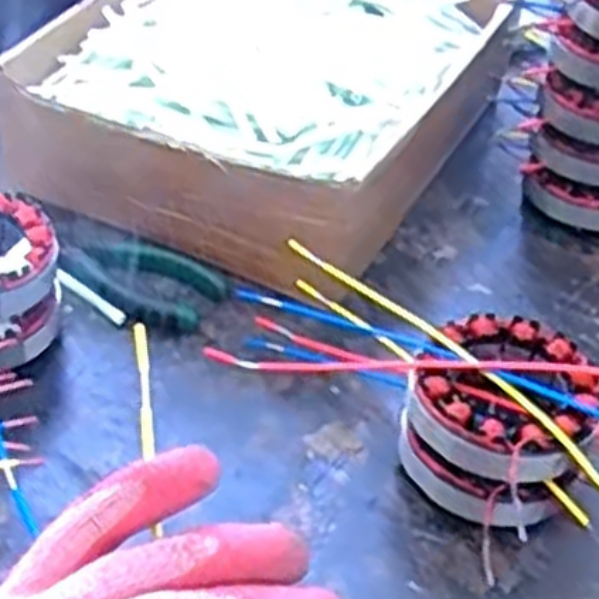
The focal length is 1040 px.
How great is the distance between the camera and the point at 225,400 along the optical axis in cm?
54.0

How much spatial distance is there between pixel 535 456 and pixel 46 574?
23.8 cm

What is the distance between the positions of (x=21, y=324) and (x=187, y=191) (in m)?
0.120

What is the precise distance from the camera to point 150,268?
0.608 metres

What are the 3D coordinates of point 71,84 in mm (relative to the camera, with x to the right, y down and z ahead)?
(-144, -136, 652)

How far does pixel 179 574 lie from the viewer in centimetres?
26.7

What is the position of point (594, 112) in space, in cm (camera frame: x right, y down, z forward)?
(17.3, -11.0, 62.3)

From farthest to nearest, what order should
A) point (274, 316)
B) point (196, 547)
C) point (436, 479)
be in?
point (274, 316)
point (436, 479)
point (196, 547)

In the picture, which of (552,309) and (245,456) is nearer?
(245,456)

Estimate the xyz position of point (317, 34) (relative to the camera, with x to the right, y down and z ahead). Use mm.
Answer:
(12, -178, 701)

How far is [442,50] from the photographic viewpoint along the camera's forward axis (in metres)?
0.715

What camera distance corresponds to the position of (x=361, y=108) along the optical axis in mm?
633

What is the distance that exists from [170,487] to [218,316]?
30.9 cm

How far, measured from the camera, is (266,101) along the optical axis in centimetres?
60.0

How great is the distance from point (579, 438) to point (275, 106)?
0.261 metres

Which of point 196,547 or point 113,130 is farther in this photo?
point 113,130

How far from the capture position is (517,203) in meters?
0.688

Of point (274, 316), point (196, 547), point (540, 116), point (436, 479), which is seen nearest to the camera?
point (196, 547)

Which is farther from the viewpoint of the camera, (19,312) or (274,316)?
(274,316)

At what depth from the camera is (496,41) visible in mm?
674

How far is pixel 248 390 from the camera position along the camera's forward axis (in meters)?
0.543

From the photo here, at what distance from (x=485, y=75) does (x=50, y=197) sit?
0.290 meters

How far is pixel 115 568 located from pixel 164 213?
1.129ft
